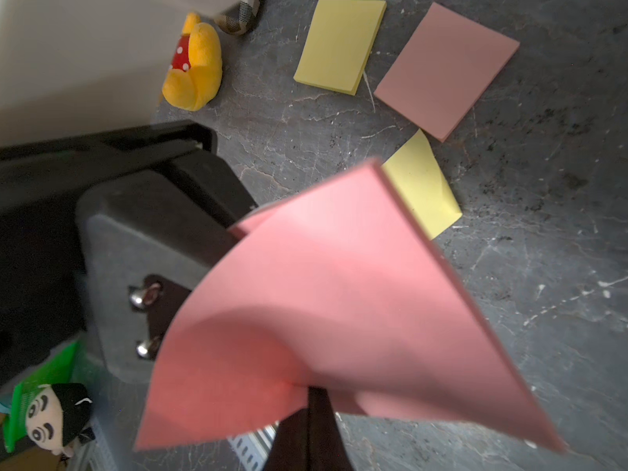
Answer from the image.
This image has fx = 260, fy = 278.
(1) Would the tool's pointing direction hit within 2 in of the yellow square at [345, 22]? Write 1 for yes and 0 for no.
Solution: 0
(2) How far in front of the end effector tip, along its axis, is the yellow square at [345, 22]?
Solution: Around 0.260 m to go.
